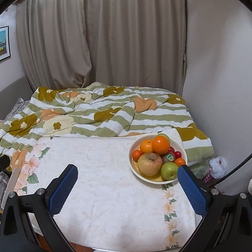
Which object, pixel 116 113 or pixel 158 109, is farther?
pixel 158 109

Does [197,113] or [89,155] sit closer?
[89,155]

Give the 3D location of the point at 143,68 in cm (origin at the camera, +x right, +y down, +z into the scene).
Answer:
(20.4, -69.9, 130.3)

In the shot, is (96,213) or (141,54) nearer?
(96,213)

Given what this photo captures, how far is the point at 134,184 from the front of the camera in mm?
323

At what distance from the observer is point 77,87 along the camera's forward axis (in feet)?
4.582

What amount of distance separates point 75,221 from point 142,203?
0.198 meters

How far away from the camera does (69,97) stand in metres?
1.079

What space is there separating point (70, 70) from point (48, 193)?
59.78 inches

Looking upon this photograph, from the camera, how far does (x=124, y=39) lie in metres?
1.082

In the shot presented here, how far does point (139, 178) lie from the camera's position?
33.7 cm

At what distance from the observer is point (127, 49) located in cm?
116.9

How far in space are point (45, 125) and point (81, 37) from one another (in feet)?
3.205

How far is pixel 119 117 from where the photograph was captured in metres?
0.784

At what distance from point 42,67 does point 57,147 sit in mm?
1392

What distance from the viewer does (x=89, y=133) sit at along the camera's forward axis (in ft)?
2.459

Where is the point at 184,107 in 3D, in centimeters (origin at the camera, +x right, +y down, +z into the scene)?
(51.2, -16.8, 94.8)
